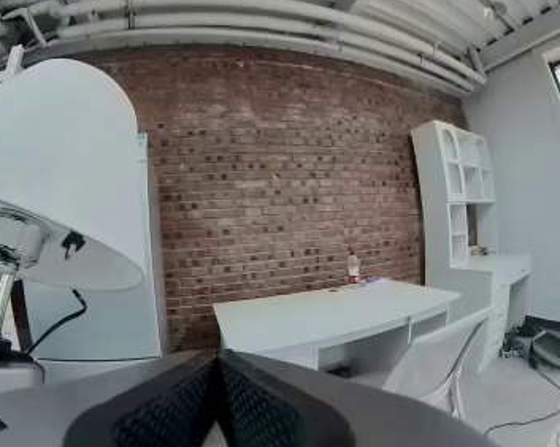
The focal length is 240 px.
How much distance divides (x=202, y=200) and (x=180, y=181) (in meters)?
0.180

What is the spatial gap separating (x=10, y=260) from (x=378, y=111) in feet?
7.693

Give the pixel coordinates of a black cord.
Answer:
[70, 317]

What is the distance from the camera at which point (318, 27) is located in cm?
151.3

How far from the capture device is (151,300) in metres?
0.732

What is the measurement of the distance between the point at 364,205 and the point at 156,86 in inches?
66.27

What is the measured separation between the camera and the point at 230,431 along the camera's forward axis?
0.084m

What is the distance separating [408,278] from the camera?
1995 millimetres

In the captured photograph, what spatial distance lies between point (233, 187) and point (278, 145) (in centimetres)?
43.2

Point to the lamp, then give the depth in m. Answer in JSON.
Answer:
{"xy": [29, 167], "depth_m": 0.076}

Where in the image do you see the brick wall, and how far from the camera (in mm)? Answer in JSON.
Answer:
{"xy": [281, 192], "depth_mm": 1584}

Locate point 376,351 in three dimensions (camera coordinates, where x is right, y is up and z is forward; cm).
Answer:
(56.5, -69.4, 125.2)

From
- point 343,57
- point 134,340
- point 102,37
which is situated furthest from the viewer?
point 343,57

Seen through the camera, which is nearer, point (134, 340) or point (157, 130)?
point (134, 340)

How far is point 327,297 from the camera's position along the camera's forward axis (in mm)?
1331

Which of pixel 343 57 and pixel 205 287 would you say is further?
pixel 343 57

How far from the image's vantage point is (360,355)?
4.512 ft

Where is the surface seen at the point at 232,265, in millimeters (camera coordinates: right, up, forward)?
(-286, -260, 1439)

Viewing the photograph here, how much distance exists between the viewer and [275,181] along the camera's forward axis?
5.158ft

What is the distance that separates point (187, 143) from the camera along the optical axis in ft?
4.503
